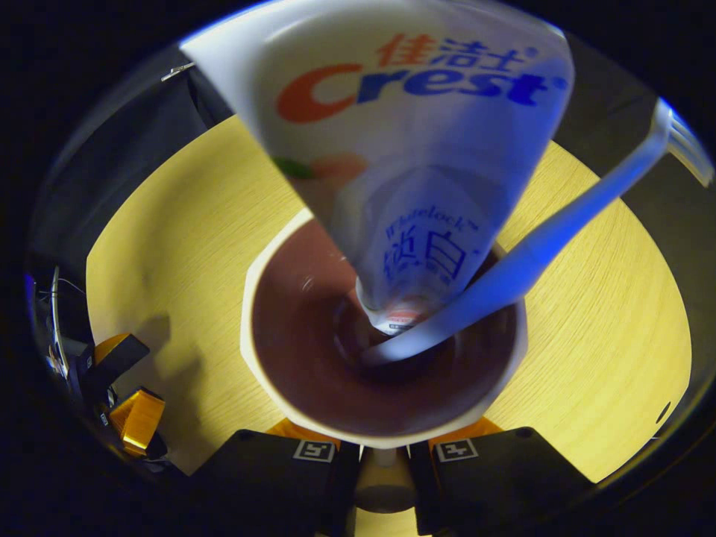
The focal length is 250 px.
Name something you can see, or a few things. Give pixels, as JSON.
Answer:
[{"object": "toothpaste tube", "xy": [410, 149]}, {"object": "cup", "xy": [291, 388]}]

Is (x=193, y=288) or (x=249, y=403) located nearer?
(x=249, y=403)

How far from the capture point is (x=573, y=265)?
0.15m

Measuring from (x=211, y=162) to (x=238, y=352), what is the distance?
1.144 feet

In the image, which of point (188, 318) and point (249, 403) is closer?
point (249, 403)

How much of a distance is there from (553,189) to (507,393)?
0.23 meters

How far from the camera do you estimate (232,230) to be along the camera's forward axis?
9.28 inches

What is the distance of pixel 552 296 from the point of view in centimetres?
14.5

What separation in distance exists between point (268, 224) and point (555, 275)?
10.82 inches

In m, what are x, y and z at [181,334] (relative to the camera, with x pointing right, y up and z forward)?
(-0.191, -0.077, 0.195)

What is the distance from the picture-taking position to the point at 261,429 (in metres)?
0.15

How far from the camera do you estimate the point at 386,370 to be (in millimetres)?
141

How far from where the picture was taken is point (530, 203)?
18.0 cm

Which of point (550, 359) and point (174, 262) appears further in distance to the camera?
point (174, 262)

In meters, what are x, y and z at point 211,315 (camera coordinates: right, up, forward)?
(-0.143, -0.050, 0.196)

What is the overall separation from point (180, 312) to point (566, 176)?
0.47 meters

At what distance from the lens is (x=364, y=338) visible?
0.15 m

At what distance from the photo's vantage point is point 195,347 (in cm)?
18.7
